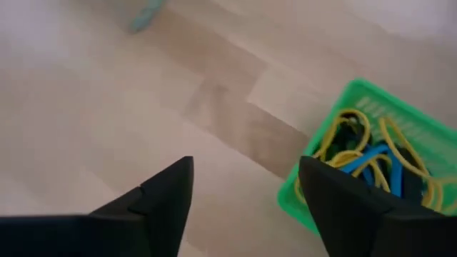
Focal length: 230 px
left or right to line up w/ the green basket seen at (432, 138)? right
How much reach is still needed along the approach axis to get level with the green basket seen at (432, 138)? 0.062 metres
